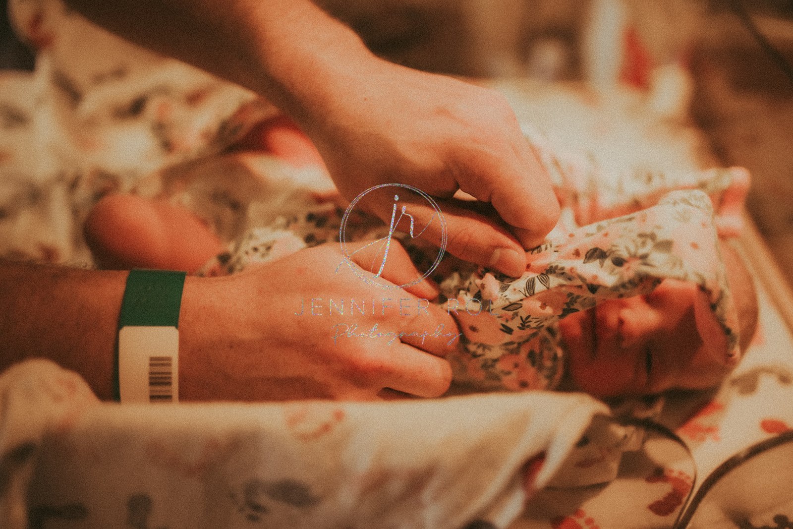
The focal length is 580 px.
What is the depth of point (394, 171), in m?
0.28
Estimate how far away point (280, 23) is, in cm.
30.3
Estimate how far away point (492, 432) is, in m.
0.22
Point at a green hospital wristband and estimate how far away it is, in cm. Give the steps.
Position in the image: (150, 338)
Edge pixels: (145, 401), (154, 269)
Size in the image = sqrt((154 - 145)**2 + (401 - 269)**2) = 132 px
True size ~ 6.0 cm
Depth = focal length * true size / size in the image = 580 * 6.0 / 132 = 26.4 cm
